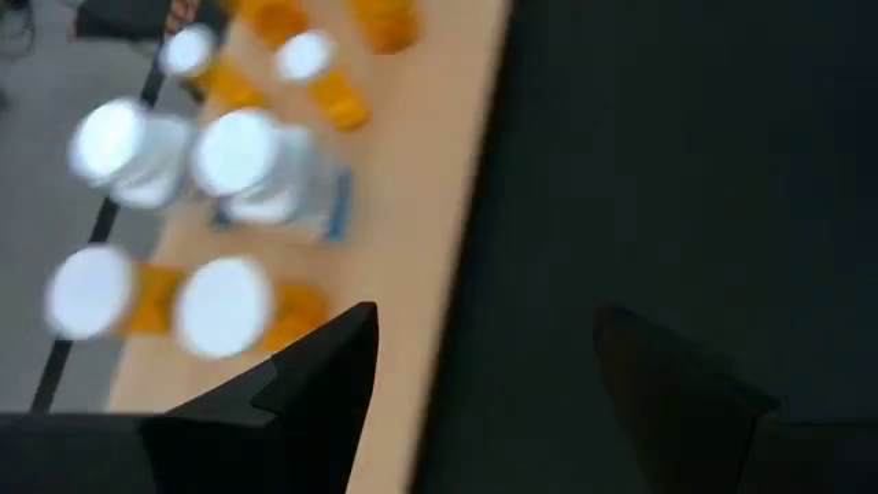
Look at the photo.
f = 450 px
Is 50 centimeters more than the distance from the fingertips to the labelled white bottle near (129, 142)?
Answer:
yes
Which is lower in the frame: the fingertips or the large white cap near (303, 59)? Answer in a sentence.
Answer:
In the frame, the fingertips appear lower than the large white cap near (303, 59).
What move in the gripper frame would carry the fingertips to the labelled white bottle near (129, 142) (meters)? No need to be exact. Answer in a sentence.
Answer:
In the end effector's own frame, reaching the labelled white bottle near (129, 142) takes a move of 0.16 meters to the left, 0.03 meters up and 0.11 meters forward.
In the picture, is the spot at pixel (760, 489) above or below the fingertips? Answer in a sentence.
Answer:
The spot at pixel (760, 489) appears below the fingertips in the picture.
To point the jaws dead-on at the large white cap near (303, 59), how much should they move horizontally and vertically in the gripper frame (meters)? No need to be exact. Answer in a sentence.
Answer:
The in-plane displacement from the gripper axis to the large white cap near (303, 59) amounts to 0.08 meters to the left and 0.07 meters up.
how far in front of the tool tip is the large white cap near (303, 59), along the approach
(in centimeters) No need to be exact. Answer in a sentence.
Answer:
Counting only the direction the gripper points, the large white cap near (303, 59) is ahead of the jaw tips by 15 centimeters.
